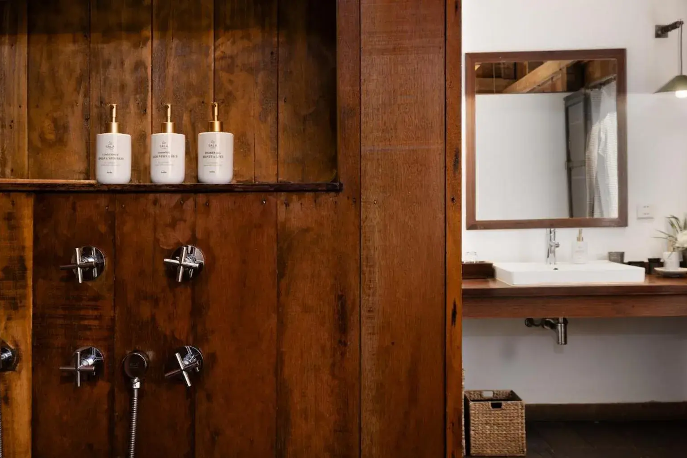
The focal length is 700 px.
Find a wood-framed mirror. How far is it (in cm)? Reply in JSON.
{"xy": [546, 138], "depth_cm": 311.0}
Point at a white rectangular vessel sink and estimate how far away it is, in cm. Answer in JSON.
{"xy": [566, 273], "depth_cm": 268.2}
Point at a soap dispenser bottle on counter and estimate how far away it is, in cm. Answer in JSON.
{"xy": [214, 152], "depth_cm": 162.8}
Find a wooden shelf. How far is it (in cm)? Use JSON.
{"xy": [126, 188], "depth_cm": 161.8}
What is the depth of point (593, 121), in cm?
309.6
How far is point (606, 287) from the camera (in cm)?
259.3
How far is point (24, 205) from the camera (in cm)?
164.2
